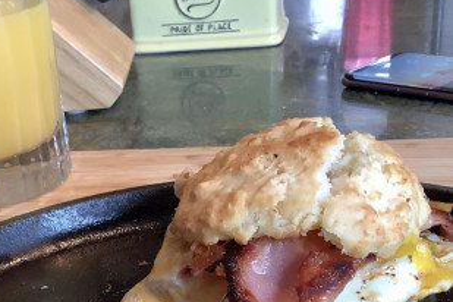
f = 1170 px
At what distance from the camera does the golden brown biscuit at (305, 191) appear? Tell me briefly.
0.409 m or so.
Camera distance of the point at (286, 235)? Tell me briefly.
Maybe 0.412 m.
Say the depth of the point at (343, 205). Tell me briefly.
Roughly 0.406 m from the viewpoint.
Camera-to-point at (296, 235) range? Tell me briefly.
Approximately 0.413 m.
Does the point at (239, 182) fall at a range of less than 0.2 m from the camera?
No
